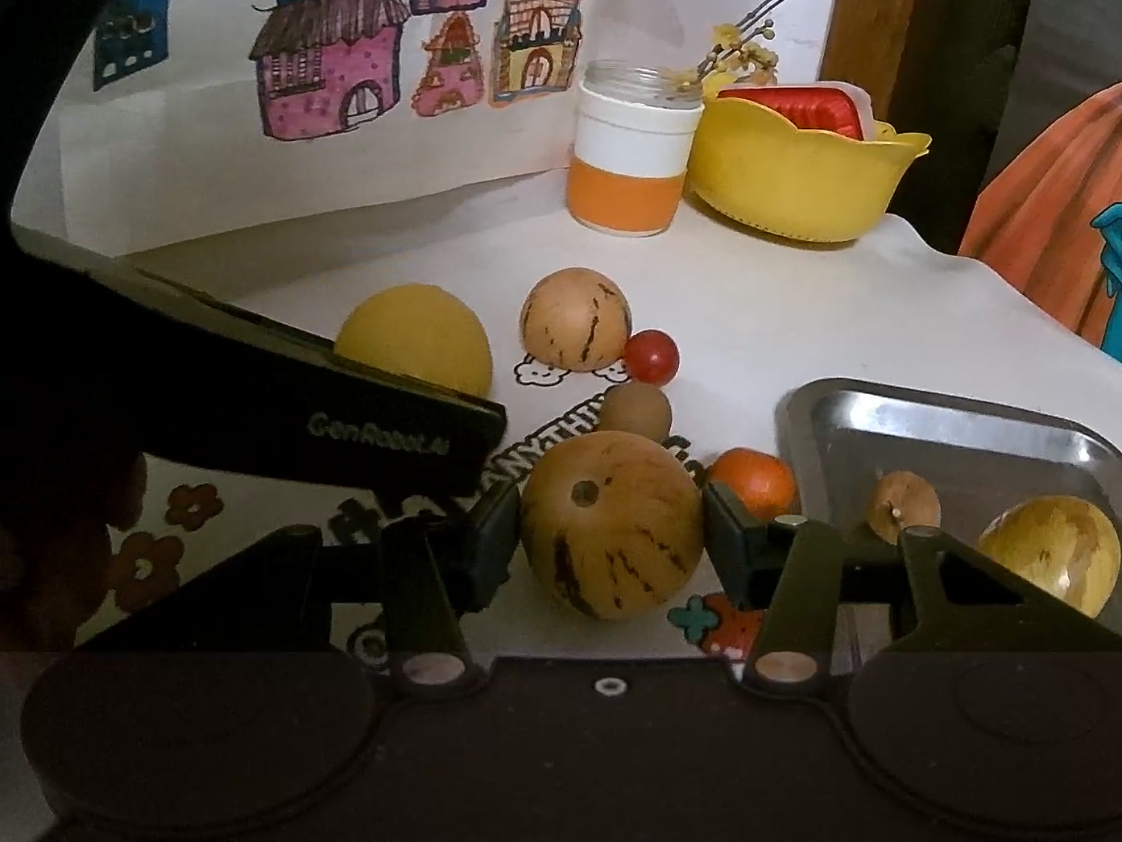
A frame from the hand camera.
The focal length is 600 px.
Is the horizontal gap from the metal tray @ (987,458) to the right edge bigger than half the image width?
no
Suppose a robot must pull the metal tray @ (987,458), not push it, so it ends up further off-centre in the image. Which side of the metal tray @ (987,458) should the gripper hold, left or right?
right
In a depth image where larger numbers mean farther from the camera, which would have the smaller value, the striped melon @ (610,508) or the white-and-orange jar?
the striped melon
